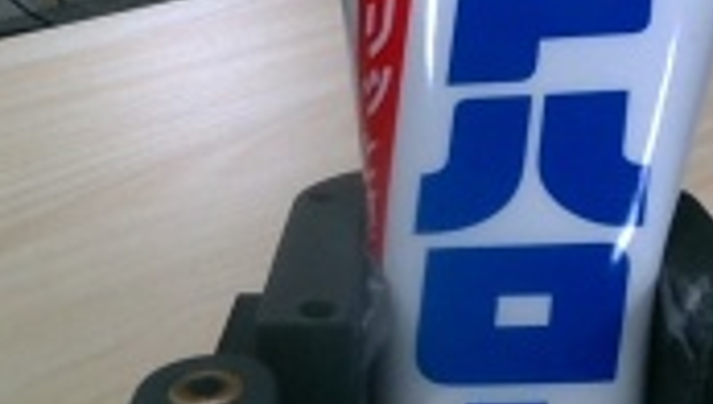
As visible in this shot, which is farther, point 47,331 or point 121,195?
point 121,195

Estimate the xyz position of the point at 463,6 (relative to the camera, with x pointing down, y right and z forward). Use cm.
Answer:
(-1.8, 1.0, 8.1)

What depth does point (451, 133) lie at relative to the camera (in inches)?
3.25

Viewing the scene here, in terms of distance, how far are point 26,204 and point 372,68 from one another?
254 mm

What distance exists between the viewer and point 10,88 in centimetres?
35.3

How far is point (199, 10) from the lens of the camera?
39.8 centimetres

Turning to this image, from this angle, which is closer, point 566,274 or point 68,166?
point 566,274

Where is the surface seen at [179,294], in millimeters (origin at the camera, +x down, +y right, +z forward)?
(29, -56, 289)

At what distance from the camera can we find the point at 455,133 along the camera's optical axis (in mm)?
82

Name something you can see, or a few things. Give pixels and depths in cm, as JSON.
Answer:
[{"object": "tube", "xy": [558, 84], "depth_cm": 8.1}]

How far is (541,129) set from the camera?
8.1 cm

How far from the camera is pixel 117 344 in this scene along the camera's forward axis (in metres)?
0.27

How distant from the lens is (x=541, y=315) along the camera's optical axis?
0.08 meters

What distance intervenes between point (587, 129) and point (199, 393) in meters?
0.04

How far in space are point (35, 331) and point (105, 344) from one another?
2.2cm

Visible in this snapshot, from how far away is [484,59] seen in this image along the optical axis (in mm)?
81

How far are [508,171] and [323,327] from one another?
0.074 feet
